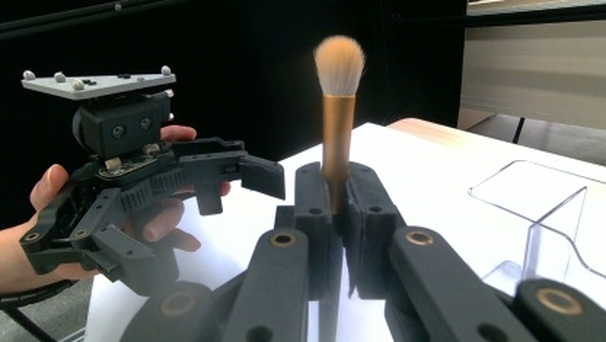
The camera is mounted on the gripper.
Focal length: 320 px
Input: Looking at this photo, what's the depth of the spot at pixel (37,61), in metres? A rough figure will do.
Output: Roughly 0.90 metres from the viewpoint.
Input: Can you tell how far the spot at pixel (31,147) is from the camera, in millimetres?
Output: Depth: 966 millimetres.
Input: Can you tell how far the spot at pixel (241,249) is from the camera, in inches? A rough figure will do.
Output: 14 inches, roughly.
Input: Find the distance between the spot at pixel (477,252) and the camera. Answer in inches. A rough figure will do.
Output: I'd estimate 11 inches.
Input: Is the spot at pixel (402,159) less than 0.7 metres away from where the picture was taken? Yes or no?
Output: Yes
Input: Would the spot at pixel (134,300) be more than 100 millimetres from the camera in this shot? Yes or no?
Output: Yes
